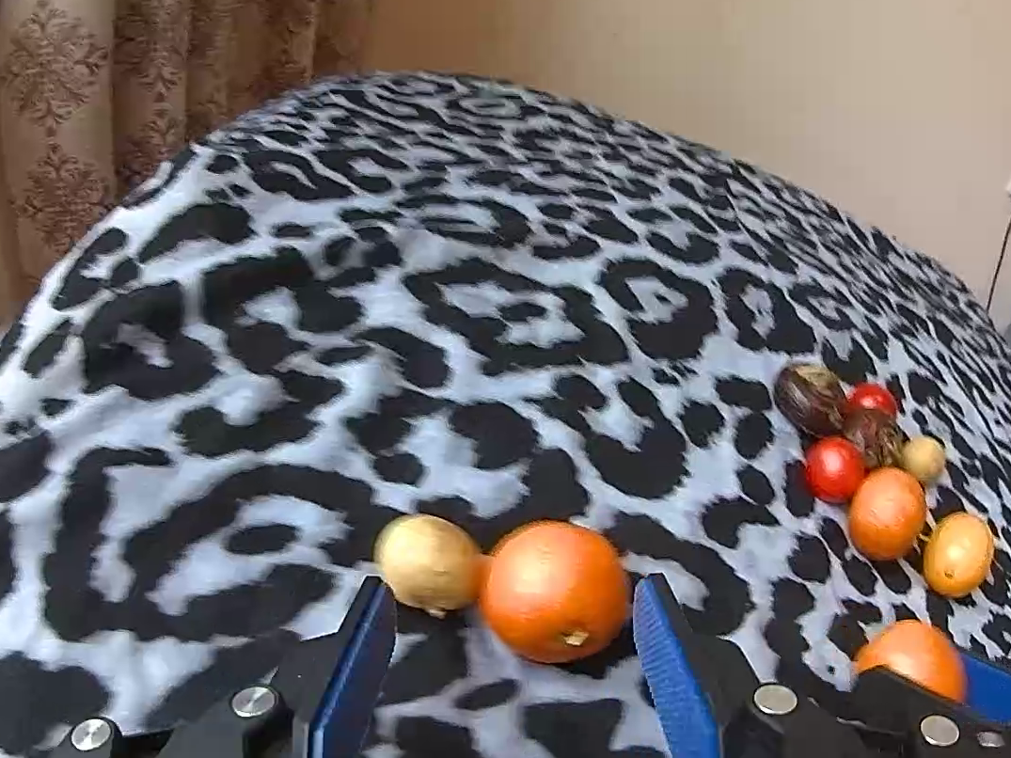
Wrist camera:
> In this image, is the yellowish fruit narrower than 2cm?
No
